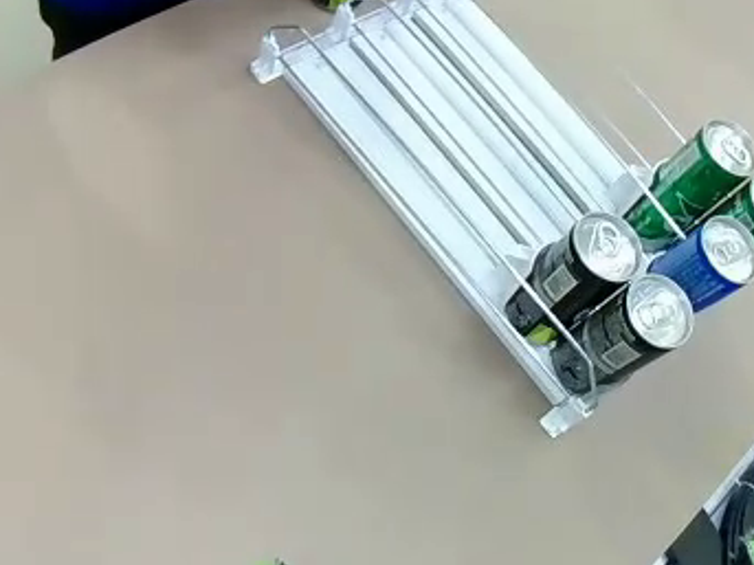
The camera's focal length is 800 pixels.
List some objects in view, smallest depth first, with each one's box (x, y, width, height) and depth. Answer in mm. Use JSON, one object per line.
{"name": "black soda can", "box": [552, 275, 143, 119], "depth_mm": 503}
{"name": "black soda can", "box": [506, 213, 138, 132], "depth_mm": 506}
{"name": "green soda can", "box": [624, 121, 130, 121], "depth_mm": 566}

